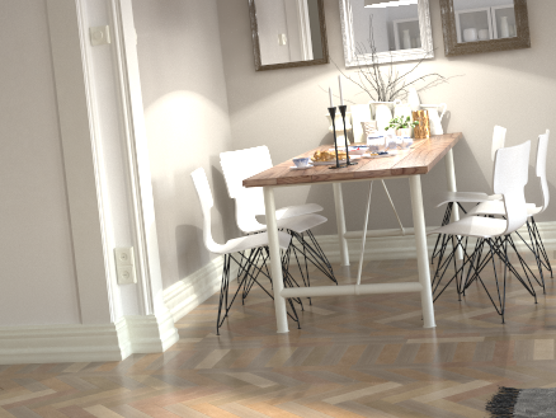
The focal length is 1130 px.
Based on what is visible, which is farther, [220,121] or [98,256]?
[220,121]

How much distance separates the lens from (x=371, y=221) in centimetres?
714

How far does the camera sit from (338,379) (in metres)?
4.53

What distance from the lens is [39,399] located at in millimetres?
4628

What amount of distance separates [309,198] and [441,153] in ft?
5.60

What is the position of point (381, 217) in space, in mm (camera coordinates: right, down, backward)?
(642, 51, -7123)

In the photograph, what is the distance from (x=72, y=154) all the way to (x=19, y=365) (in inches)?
40.2

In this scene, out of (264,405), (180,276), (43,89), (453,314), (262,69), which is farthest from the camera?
(262,69)

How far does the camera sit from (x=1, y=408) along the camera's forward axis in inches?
179

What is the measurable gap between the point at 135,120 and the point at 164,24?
113cm

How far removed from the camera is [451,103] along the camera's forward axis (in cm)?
692

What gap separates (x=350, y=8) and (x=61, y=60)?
2.47 m

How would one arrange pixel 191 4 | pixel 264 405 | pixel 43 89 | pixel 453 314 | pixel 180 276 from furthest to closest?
pixel 191 4 → pixel 180 276 → pixel 453 314 → pixel 43 89 → pixel 264 405

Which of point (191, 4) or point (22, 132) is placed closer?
point (22, 132)

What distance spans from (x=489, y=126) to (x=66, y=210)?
289cm

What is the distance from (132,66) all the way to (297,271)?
223 cm

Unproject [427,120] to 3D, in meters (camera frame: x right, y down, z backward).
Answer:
(0.88, -0.53, -6.73)

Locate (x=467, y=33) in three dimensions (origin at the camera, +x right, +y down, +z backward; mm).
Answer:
(1145, -1061, -6836)

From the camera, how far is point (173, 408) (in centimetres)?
433

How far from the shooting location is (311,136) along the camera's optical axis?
23.5ft

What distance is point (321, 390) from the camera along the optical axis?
4.39 meters

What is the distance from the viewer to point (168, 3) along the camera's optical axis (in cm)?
624

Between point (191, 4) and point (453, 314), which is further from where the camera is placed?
point (191, 4)
